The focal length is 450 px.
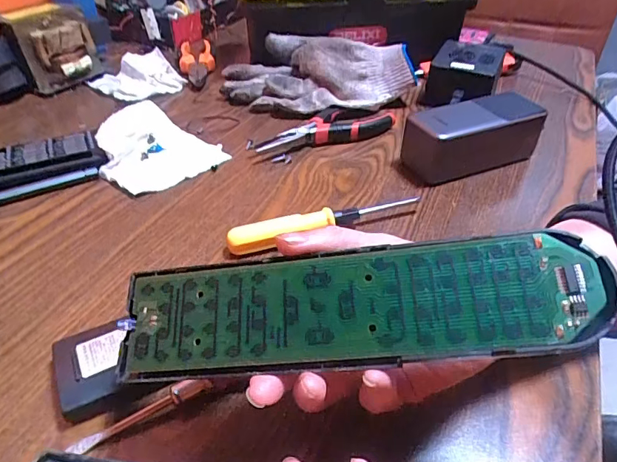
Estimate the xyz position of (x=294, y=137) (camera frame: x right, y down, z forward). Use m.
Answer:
(-0.014, -0.095, 0.457)

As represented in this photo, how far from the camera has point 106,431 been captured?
229 millimetres

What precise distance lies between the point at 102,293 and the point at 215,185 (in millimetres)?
141

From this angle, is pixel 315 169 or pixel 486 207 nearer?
pixel 486 207

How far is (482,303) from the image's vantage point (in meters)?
0.170

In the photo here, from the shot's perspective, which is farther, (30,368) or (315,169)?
(315,169)

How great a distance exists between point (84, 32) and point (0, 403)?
0.461 metres

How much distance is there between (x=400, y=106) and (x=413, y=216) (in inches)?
8.46

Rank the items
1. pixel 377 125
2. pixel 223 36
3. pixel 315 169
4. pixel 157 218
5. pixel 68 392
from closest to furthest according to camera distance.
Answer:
1. pixel 68 392
2. pixel 157 218
3. pixel 315 169
4. pixel 377 125
5. pixel 223 36

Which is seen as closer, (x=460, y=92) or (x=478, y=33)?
(x=460, y=92)

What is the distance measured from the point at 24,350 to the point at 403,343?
0.232 meters

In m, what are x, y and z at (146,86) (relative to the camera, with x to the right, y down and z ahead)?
(-0.196, -0.175, 0.550)

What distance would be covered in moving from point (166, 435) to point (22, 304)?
14.4 centimetres

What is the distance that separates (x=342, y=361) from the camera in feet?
0.571

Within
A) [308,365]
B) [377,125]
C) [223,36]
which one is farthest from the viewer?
[223,36]

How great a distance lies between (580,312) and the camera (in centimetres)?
15.9

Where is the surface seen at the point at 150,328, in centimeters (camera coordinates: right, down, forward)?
(-6.9, 4.3, 19.7)

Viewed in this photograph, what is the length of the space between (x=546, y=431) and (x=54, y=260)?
0.337m

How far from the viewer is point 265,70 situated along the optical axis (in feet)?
1.796

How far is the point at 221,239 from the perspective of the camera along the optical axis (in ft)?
1.158

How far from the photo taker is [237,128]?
0.493m

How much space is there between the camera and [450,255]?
179mm

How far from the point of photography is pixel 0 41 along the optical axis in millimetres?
501
